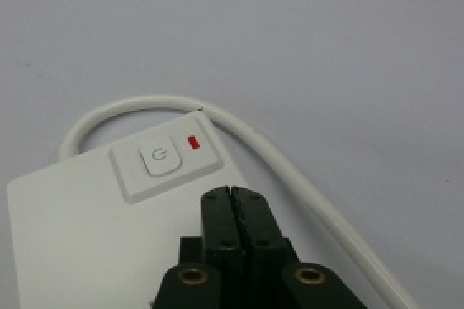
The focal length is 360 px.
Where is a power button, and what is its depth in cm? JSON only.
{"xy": [157, 149], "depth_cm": 13.7}
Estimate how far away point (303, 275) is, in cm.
7.3
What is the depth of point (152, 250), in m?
0.116
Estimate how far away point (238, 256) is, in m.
0.077
